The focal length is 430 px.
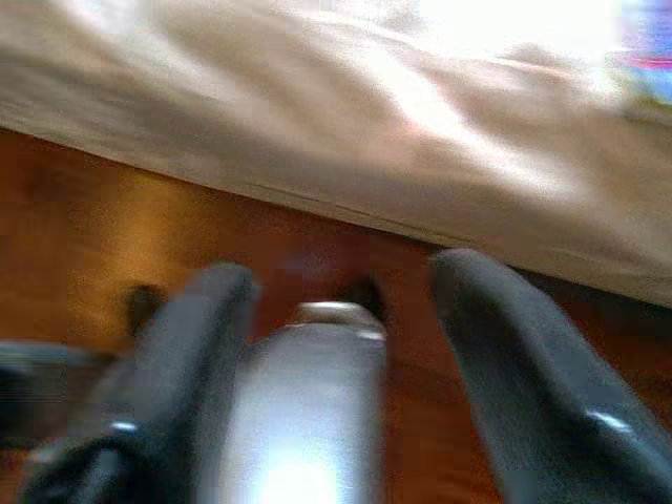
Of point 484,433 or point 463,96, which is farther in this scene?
point 463,96

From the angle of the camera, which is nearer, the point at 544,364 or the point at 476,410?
the point at 544,364

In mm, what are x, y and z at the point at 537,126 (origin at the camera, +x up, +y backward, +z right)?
(65, -217, 107)

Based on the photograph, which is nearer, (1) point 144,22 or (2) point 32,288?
(1) point 144,22

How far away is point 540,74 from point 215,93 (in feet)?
0.581

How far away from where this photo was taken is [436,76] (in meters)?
0.219

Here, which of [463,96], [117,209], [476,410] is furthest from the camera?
[117,209]

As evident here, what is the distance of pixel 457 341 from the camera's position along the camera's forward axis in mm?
90

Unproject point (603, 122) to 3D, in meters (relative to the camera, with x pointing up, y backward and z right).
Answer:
(0.066, -0.211, 0.138)

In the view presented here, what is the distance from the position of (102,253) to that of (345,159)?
2.630 feet

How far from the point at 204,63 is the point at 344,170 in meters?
0.103

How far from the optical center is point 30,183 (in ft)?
2.929

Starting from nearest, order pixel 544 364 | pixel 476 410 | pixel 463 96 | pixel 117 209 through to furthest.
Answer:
pixel 544 364 → pixel 476 410 → pixel 463 96 → pixel 117 209

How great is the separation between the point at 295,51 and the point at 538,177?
0.149m

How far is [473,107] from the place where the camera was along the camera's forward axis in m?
0.220

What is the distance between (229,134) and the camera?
0.272 m

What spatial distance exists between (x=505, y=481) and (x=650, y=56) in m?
0.227

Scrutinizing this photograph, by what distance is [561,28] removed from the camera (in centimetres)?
20.5

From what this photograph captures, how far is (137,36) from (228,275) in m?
0.211

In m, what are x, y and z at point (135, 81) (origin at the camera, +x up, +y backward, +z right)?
(0.101, -0.248, -0.118)

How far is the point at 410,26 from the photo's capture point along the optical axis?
0.704 feet

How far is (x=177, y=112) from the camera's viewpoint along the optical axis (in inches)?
10.44

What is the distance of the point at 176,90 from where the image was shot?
0.811 feet
